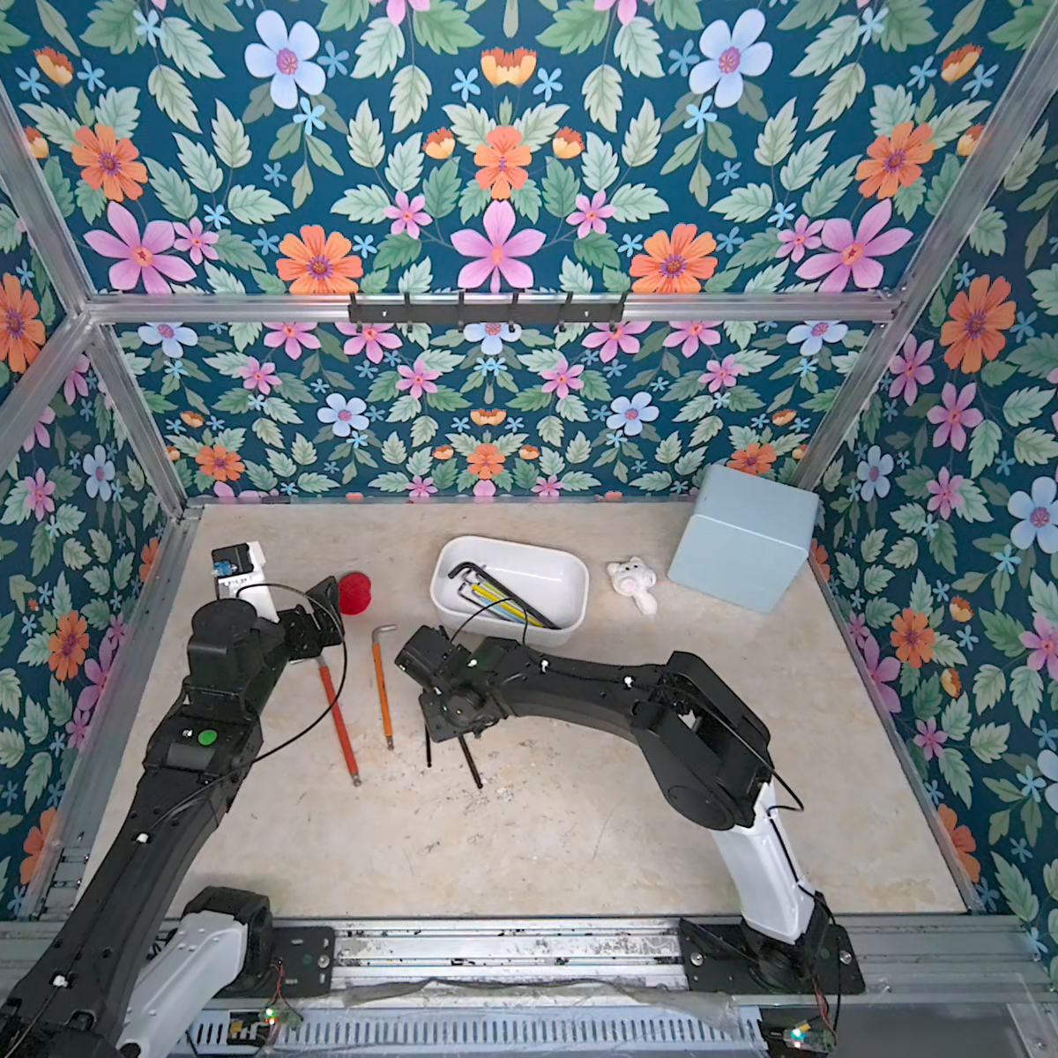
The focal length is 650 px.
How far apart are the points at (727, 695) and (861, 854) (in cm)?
47.7
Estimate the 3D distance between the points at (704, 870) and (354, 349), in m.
0.893
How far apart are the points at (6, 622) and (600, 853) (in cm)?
81.8
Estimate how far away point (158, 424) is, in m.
1.134
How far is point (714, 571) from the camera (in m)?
0.981
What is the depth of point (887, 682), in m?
1.017
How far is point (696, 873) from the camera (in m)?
0.821
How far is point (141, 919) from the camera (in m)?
0.452
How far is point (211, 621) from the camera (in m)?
0.578
